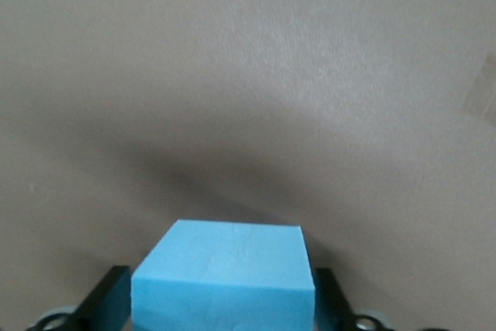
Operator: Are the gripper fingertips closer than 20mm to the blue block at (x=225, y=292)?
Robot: no
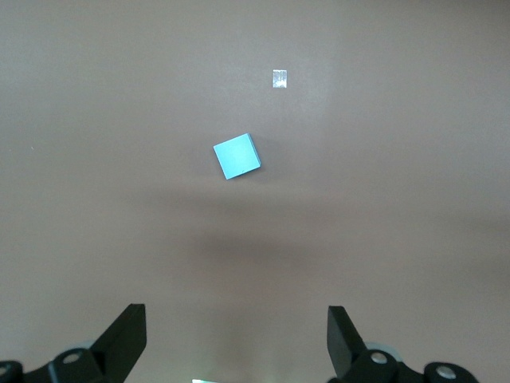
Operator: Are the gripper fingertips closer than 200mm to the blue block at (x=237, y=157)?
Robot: no
